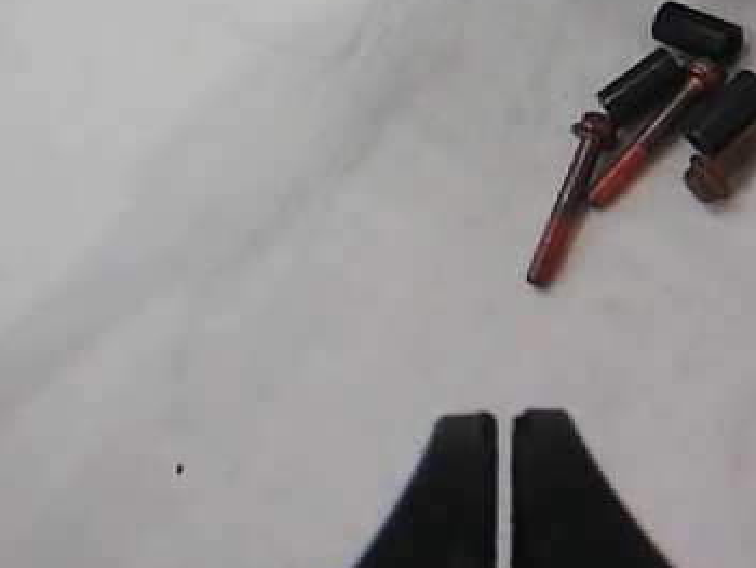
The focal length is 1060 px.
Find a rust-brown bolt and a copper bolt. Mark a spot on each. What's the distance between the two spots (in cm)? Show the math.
Rust-brown bolt: pixel (709, 178), depth: about 39.5 cm
Copper bolt: pixel (595, 134), depth: about 43.0 cm
Gap across the image: about 4.3 cm
Depth gap = 43.0 - 39.5 = 3.5 cm
Distance = sqrt(gap across the image^2 + depth gap^2) = sqrt(4.3^2 + 3.5^2) = 5.5 cm
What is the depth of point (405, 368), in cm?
42.0
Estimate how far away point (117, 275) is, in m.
0.512
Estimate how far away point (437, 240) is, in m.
0.442
